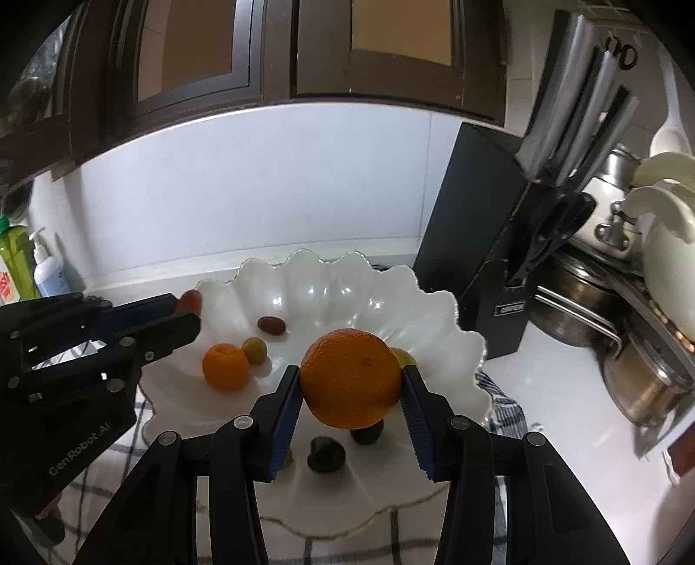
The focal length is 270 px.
In this picture, how far from the camera is the spot at pixel (290, 176) in cm? 29.3 cm
Looking at this photo, would you say the spot at pixel (344, 412) is nearer to the camera than the spot at pixel (571, 342)? Return a boolean. True
please estimate depth for the spot at pixel (506, 143)
Use cm. 16.3 cm
distance camera the spot at pixel (311, 191)
Use cm. 31.0 cm
Please give distance of the spot at pixel (290, 176) from the spot at pixel (506, 143). Use cm. 23.9 cm
Let me know the depth of the spot at pixel (157, 184). Use cm. 25.2 cm
Estimate depth: the spot at pixel (199, 138). Use cm. 23.6 cm
